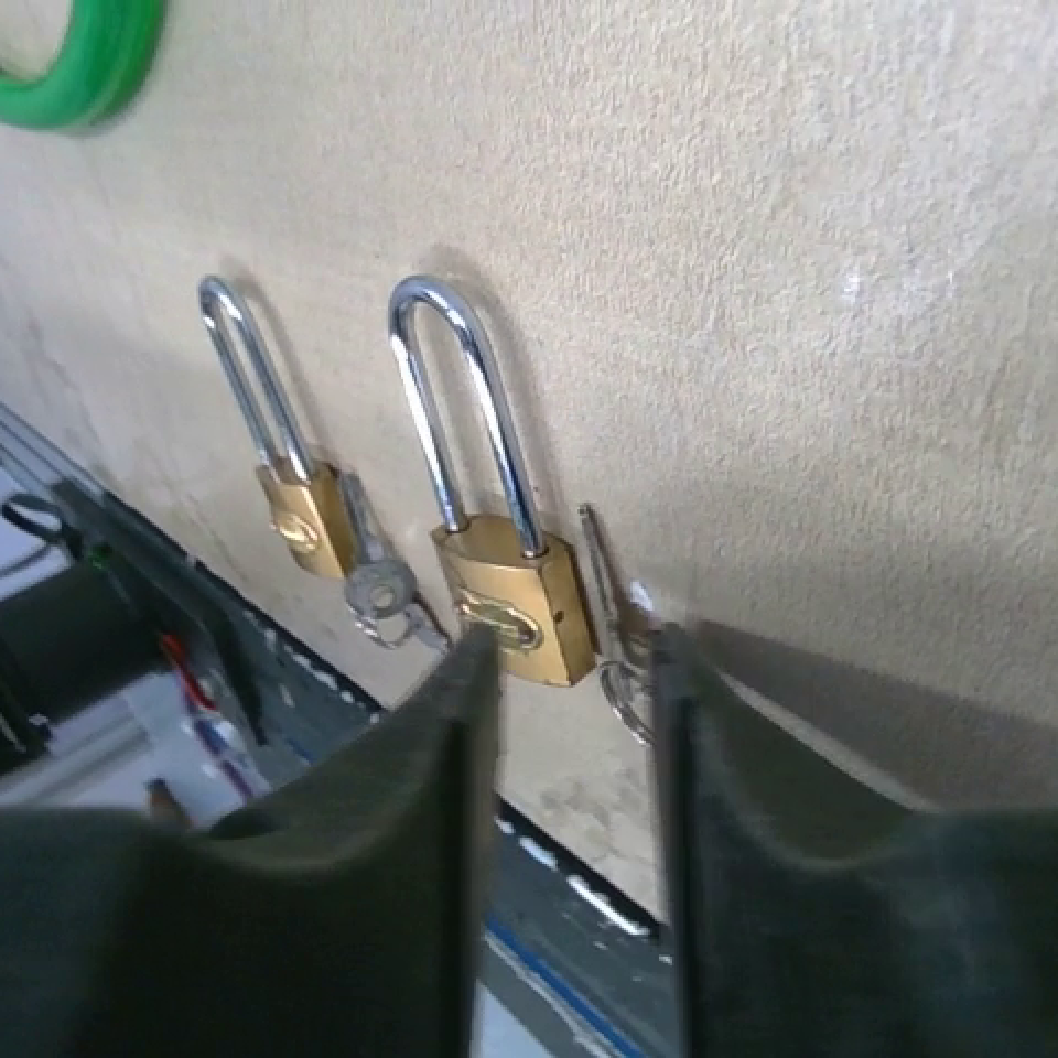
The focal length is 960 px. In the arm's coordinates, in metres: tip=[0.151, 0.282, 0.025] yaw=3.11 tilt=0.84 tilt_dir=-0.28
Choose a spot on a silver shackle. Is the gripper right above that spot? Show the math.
Silver shackle: pixel (422, 292)
Spot straight below the gripper: (641, 598)
Offset right in the picture ≈ -0.044 m
Offset up in the picture ≈ 0.041 m
Picture right, in the arm's axes = (cos(yaw), sin(yaw)) = (cos(3.11), sin(3.11)) = (-1.000, 0.032)
Picture up, in the arm's axes = (-sin(yaw), cos(yaw)) = (-0.032, -1.000)
Move = offset right × picture right + offset up × picture up = -0.044 × (-1.000, 0.032) + 0.041 × (-0.032, -1.000) = (0.043, -0.042) m
Target = tip + move = (0.151, 0.282) + (0.043, -0.042) = (0.194, 0.240) m
Distance to move = √(0.043² + (-0.042)²) = 0.060 m
Lined up (within 0.02 m)? 0.060 ≥ 0.02, so no
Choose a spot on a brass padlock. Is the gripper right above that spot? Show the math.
Brass padlock: pixel (512, 583)
Spot straight below the gripper: (641, 598)
Offset right in the picture ≈ -0.021 m
Offset up in the picture ≈ -0.005 m
Picture right, in the arm's axes = (cos(yaw), sin(yaw)) = (cos(3.11), sin(3.11)) = (-1.000, 0.032)
Picture up, in the arm's axes = (-sin(yaw), cos(yaw)) = (-0.032, -1.000)
Move = offset right × picture right + offset up × picture up = -0.021 × (-1.000, 0.032) + (-0.005) × (-0.032, -1.000) = (0.021, 0.004) m
Target = tip + move = (0.151, 0.282) + (0.021, 0.004) = (0.172, 0.286) m
Distance to move = √(0.021² + 0.004²) = 0.021 m
Lined up (within 0.02 m)? 0.021 ≥ 0.02, so no
